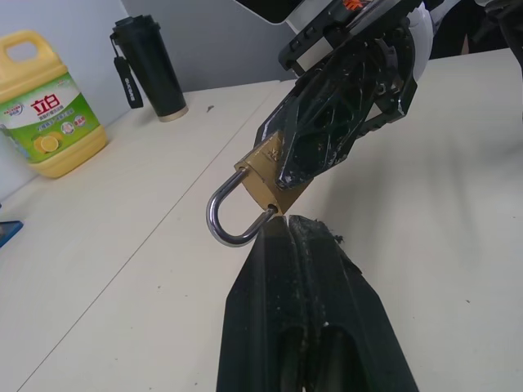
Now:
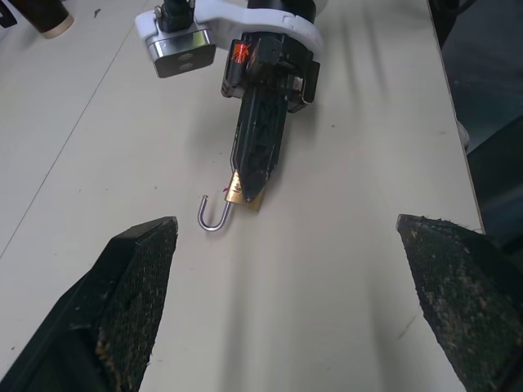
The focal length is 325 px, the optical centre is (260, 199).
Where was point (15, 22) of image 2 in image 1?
[141, 105]
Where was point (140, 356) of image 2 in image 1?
on the gripper
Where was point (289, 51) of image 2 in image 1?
moved
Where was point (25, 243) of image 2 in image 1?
[91, 326]
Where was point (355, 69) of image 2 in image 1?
[486, 226]
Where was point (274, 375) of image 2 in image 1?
out of view
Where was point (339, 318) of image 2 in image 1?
out of view
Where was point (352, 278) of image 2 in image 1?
out of view
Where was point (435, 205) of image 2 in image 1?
out of view
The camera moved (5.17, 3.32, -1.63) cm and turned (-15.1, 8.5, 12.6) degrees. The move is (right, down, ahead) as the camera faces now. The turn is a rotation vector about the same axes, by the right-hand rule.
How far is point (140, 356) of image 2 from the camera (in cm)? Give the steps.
Match in image 1: it moves with the camera, so can't triangulate
Depth by eye ≈ 7.2 cm
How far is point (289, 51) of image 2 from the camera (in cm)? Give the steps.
Match in image 1: it moved, so can't triangulate
Depth by eye ≈ 20.3 cm
